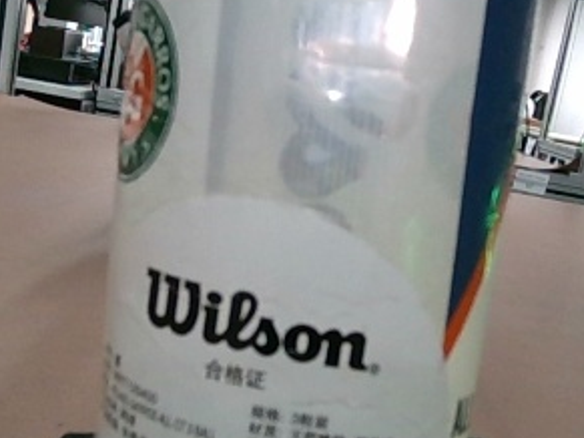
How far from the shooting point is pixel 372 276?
0.364ft

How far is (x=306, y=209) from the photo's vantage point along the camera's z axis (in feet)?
0.360

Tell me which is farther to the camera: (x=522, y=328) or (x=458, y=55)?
(x=522, y=328)

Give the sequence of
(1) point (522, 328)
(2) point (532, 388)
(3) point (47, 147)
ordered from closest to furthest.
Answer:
(2) point (532, 388) → (1) point (522, 328) → (3) point (47, 147)

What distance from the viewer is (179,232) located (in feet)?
0.378

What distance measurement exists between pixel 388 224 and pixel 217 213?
24mm

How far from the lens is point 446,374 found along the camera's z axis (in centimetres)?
11.8

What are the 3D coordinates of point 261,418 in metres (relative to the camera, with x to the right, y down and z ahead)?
(-0.004, 0.029, 0.113)

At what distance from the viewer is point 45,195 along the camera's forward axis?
1.970ft

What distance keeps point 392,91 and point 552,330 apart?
409 mm

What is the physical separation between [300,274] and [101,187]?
0.580 meters

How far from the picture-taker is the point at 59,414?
26.8 cm

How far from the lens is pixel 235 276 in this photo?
0.112 meters

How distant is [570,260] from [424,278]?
66.2 centimetres

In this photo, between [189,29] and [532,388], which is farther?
[532,388]

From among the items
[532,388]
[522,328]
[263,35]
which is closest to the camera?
[263,35]

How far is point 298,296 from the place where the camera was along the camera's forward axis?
0.363 feet

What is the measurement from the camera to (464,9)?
10.9cm

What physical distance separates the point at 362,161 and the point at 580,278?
1.977ft

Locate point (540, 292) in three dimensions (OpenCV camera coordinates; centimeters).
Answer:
(18.8, 5.5, 58.1)

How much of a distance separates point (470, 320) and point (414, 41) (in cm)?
4.3

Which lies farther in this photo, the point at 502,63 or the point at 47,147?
the point at 47,147

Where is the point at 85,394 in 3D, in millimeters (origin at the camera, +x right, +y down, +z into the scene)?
(-74, 63, 285)
